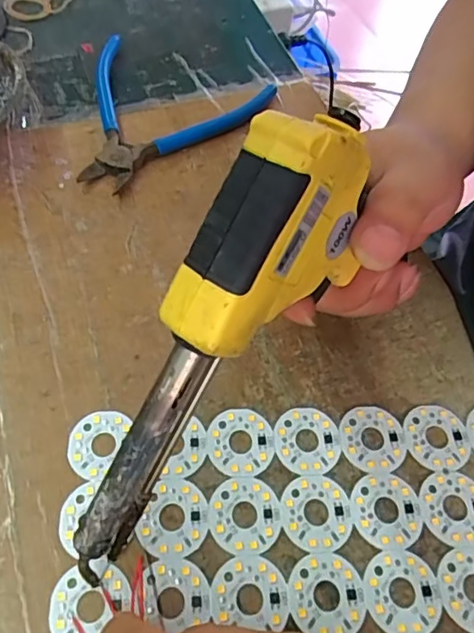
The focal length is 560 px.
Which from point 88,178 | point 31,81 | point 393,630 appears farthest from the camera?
point 31,81

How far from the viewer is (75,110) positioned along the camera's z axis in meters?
0.366

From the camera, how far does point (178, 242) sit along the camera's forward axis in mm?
317

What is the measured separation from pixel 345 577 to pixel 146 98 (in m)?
0.312

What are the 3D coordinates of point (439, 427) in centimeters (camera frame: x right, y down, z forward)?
(9.6, 5.2, 27.2)

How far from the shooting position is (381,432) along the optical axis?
26.9cm

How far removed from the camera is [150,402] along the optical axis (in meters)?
0.195

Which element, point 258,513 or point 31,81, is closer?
point 258,513

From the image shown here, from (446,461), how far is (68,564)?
170mm

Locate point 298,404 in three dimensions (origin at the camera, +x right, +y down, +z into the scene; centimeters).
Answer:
(2.9, 4.2, 27.3)

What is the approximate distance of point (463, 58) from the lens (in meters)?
0.306

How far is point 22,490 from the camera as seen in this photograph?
0.797ft

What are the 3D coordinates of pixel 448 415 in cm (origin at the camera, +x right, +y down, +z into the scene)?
(10.1, 4.7, 27.5)

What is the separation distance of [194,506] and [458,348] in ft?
0.516

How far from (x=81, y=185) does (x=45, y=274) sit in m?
0.064

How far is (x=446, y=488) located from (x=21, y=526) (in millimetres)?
184

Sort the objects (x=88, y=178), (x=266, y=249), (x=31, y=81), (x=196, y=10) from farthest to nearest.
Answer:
(x=196, y=10) → (x=31, y=81) → (x=88, y=178) → (x=266, y=249)

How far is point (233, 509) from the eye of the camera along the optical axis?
0.247 m

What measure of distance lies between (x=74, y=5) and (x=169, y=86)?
0.422ft

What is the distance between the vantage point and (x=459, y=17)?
1.100 ft

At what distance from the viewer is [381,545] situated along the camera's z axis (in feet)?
0.804

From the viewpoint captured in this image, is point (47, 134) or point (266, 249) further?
point (47, 134)
